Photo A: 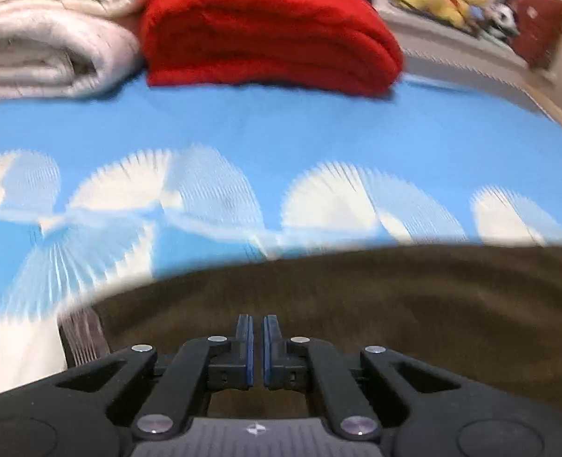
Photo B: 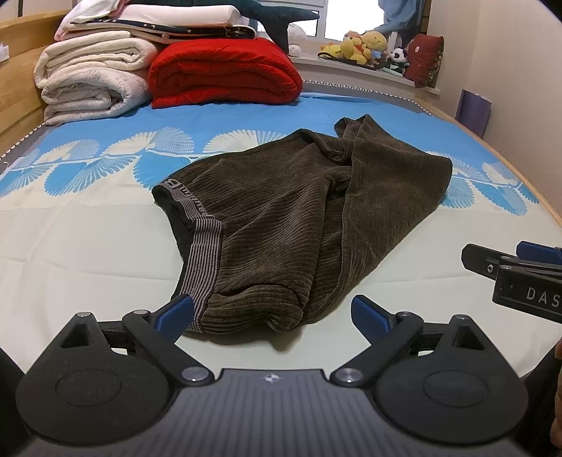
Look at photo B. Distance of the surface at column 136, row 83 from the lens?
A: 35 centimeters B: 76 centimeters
B: 76 centimeters
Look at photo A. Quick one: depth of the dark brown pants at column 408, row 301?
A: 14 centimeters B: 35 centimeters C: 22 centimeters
B: 35 centimeters
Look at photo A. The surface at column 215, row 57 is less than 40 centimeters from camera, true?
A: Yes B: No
B: No
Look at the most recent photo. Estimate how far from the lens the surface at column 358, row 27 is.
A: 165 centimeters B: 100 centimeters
A: 165 centimeters
